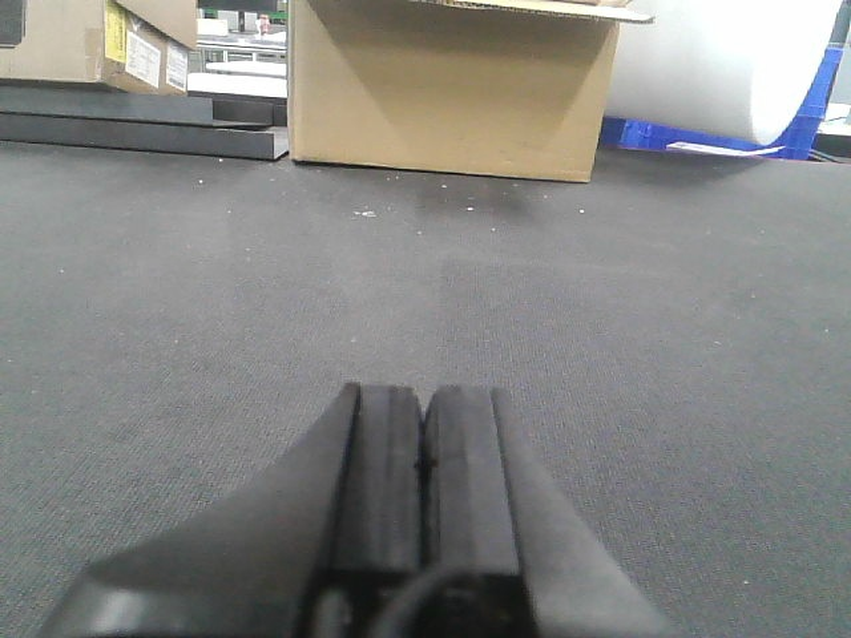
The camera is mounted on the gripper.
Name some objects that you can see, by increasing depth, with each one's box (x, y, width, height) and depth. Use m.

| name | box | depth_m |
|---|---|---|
| brown cardboard box | [289, 0, 363, 182] | 0.909 |
| brown cardboard box | [0, 0, 197, 94] | 0.935 |
| white foam roll | [606, 0, 236, 145] | 0.987 |
| blue plastic crate | [600, 48, 243, 112] | 1.539 |

